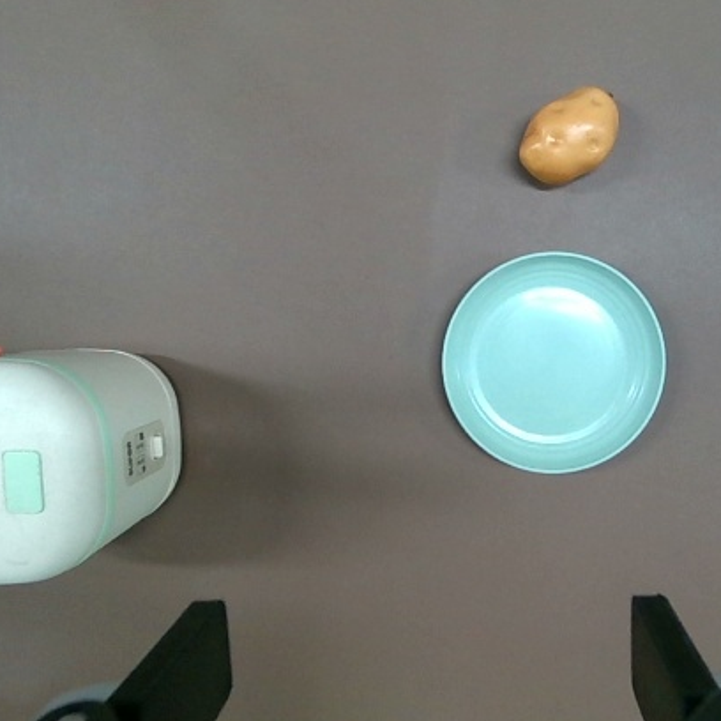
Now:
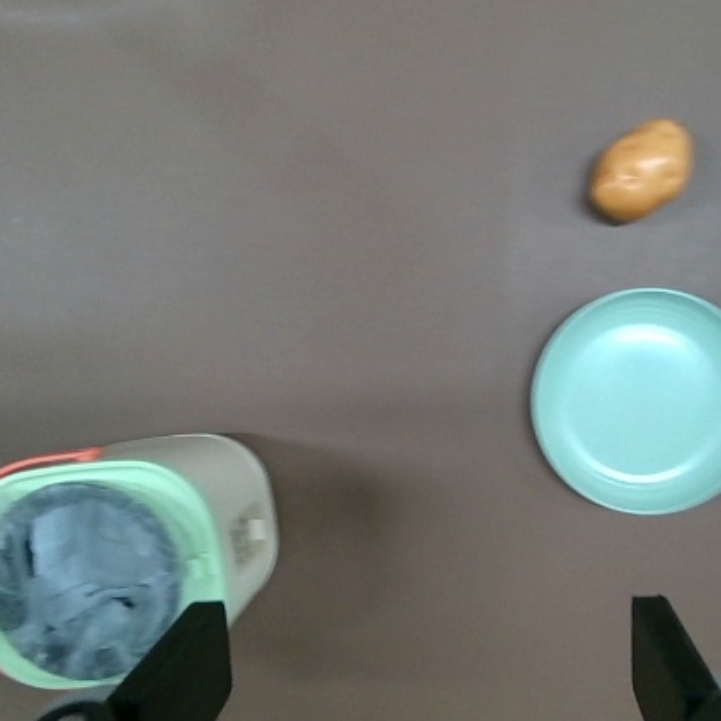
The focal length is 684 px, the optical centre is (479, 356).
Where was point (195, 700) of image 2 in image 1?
on the gripper
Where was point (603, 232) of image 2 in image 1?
[529, 193]
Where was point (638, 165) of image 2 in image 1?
[566, 129]
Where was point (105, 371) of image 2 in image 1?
[25, 280]
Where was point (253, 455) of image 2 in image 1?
[163, 376]
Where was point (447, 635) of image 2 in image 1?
[341, 570]
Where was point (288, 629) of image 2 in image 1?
[187, 551]
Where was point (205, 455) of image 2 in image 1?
[111, 368]
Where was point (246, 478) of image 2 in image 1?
[151, 395]
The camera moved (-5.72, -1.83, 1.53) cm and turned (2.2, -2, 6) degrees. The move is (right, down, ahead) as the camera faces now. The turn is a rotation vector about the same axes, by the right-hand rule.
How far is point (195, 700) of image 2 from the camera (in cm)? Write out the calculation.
Match in image 1: it moves with the camera, so can't triangulate
Depth by eye ~ 12.3 cm
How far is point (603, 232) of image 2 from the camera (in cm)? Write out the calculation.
Match in image 1: (529, 193)
Lens distortion: small
Without the rotation = (529, 193) rotated by (-2.2, 2, -6) degrees = (537, 215)
Parallax in x = 537 - 603 = -66 px
Pixels from centre = 537 - 479 = 58 px
Depth = (focal length * move right - pixels from centre * move ahead) / parallax = (684 * (-5.72) - 58 * 1.53) / (-66) = (-3912.48 - 88.74) / (-66) = -4001.22 / (-66) = 60.6 cm
